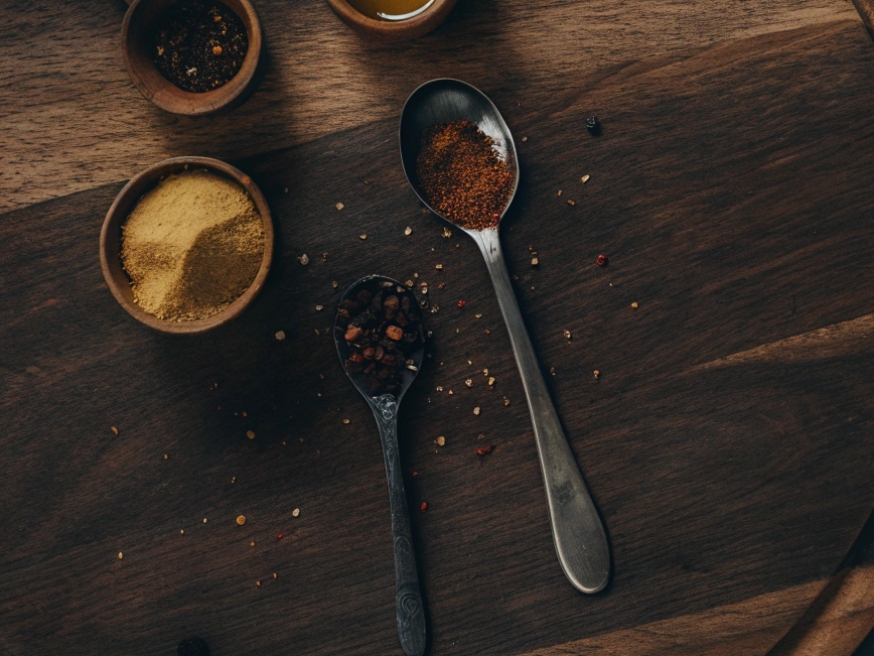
### What's the depth to the wooden bowl with yellow powder @ 186,244 (cm)? Number only.
26.1

### The wooden bowl with yellow powder @ 186,244 is how far from the wooden bowl with black spice @ 164,13 (cm)? Number only.
6.8

### Distance from camera to the wooden bowl with black spice @ 164,13: does it exceed 40 cm? Write 1 for yes and 0 for no.
0

### Could you estimate how far the metal spoon @ 545,417 is from the camera (cm)? Number only.
27.5

